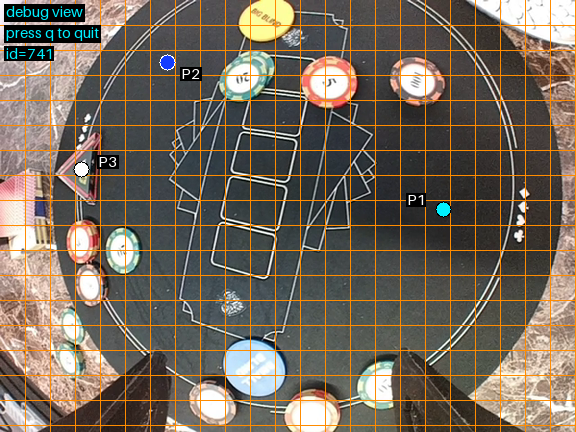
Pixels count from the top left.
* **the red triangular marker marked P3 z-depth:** 25.8 centimetres.
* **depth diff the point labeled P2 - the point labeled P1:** 5.7 centimetres.
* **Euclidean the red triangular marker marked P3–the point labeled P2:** 13.4 centimetres.
